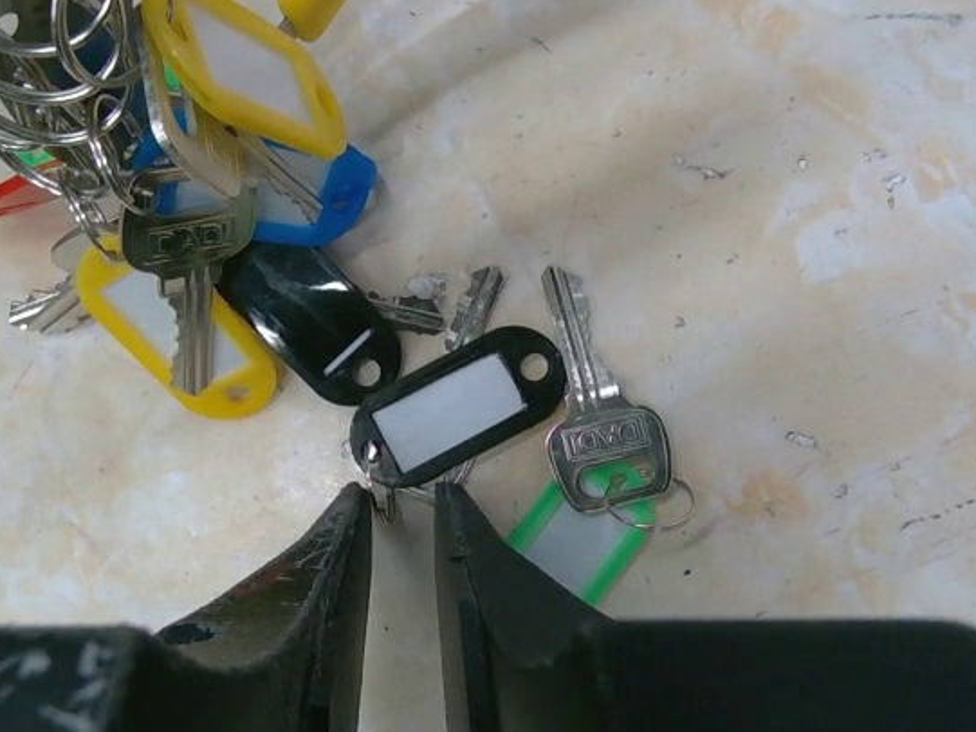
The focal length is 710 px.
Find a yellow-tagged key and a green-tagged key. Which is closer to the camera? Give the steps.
Yellow-tagged key: pixel (240, 67), depth ≈ 11.1 cm
Green-tagged key: pixel (587, 550), depth ≈ 14.8 cm
Comparison: 11.1 < 14.8
Closer: yellow-tagged key
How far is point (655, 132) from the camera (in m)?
0.155
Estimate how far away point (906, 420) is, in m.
0.146
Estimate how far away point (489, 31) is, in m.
0.161
